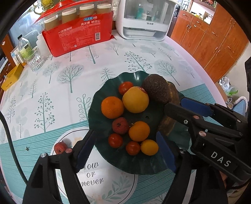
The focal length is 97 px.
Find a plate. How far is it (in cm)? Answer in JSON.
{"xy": [100, 116], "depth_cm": 19.3}
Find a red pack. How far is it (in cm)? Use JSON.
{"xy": [77, 37], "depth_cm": 27.0}
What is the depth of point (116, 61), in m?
0.296
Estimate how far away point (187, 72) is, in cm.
31.6
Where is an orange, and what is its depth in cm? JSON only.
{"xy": [139, 131], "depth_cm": 16.4}
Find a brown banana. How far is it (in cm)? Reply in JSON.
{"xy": [167, 125], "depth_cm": 17.7}
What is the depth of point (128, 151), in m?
0.164
